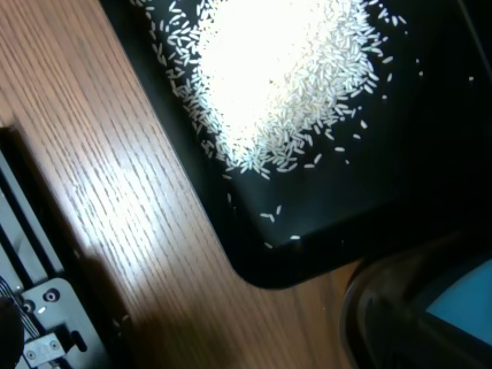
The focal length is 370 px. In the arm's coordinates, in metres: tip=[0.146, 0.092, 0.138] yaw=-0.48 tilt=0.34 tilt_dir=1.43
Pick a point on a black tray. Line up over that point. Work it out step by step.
Black tray: pixel (370, 206)
Spot straight below the gripper: (213, 215)
Error right in the image ~ 0.094 m
Error up in the image ~ 0.004 m
Image right, in the arm's axes = (cos(yaw), sin(yaw)) = (cos(-0.48), sin(-0.48)) = (0.887, -0.462)
Image up, in the arm's axes = (-sin(yaw), cos(yaw)) = (0.462, 0.887)
Move = error right * image right + error up * image up = 0.094 * (0.887, -0.462) + 0.004 * (0.462, 0.887) = (0.085, -0.040) m
New position = tip + move = (0.146, 0.092) + (0.085, -0.040) = (0.231, 0.052) m
Distance to move = sqrt(0.085**2 + (-0.040)**2) = 0.094 m
Lined up to begin with (within 0.02 m)? 0.094 >= 0.02, so no
